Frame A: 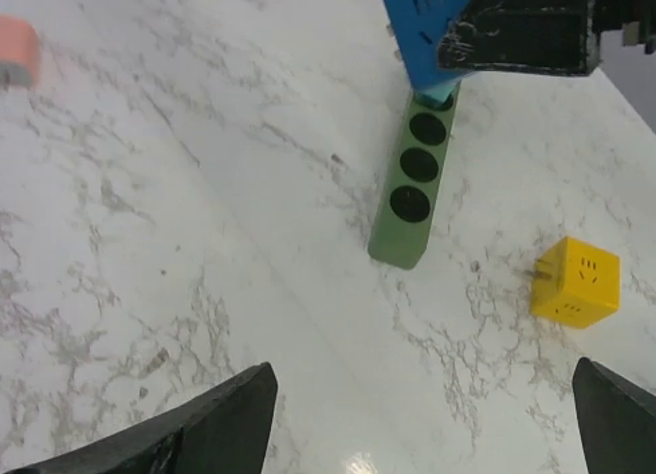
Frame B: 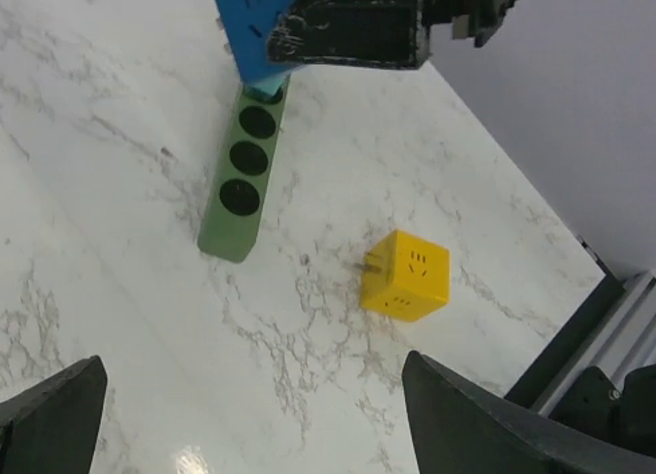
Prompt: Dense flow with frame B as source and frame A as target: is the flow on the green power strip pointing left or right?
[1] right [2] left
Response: 1

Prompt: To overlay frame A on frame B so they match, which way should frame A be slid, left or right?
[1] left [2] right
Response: 1

